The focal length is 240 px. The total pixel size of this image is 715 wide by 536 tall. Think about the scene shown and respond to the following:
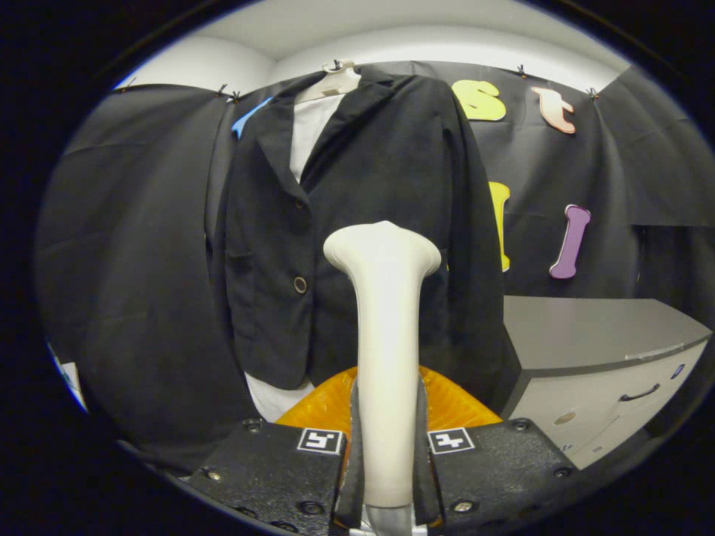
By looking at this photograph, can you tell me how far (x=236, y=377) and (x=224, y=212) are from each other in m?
1.00

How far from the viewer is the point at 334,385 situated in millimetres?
107

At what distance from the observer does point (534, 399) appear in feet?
0.60

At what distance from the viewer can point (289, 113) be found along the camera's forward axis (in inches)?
12.90

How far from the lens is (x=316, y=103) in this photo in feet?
1.05

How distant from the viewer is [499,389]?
0.23 meters

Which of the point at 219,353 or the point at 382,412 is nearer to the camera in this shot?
the point at 382,412

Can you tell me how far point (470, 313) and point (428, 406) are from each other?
0.23 metres

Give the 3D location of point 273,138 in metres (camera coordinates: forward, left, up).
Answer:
(0.318, 0.145, 0.238)

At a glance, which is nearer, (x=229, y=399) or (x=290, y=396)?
(x=290, y=396)

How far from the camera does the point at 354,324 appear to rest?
288 millimetres

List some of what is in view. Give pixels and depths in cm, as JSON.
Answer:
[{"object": "black jacket", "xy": [370, 193], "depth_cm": 28.3}, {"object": "steamer", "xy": [383, 320], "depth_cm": 12.1}]

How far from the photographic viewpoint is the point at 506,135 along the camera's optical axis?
55.7cm

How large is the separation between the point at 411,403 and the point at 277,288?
0.27 meters

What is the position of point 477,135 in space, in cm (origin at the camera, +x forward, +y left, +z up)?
(58.4, -36.3, 49.9)

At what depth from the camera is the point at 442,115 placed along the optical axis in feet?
0.90

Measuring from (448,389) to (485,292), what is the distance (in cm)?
22.2
